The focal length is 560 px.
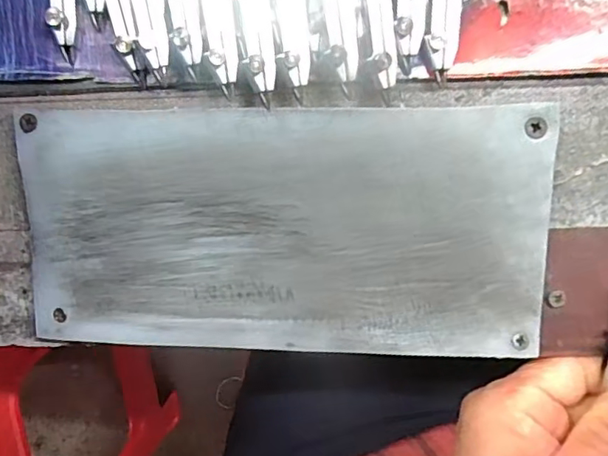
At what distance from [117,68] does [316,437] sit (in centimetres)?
24.5

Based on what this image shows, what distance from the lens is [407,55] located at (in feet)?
0.710

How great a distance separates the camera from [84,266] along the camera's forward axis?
8.49 inches

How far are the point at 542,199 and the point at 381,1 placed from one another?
94 millimetres

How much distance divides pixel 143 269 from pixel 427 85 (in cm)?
13.1

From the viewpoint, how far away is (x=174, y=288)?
219mm

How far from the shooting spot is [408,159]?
0.217m

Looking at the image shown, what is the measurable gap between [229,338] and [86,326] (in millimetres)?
58

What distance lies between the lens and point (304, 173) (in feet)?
0.707

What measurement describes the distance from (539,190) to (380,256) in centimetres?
6.2

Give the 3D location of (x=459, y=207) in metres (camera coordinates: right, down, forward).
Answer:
(0.057, -0.008, 0.220)

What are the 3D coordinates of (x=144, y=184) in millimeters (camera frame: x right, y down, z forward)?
(-62, -17, 213)

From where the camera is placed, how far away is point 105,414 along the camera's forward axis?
0.890 metres

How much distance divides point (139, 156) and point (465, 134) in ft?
0.402

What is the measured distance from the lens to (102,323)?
0.218m

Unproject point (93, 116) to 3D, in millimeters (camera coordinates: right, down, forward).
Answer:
(-82, -44, 210)

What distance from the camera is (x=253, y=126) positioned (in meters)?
0.211

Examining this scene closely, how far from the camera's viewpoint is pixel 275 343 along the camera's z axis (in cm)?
22.2
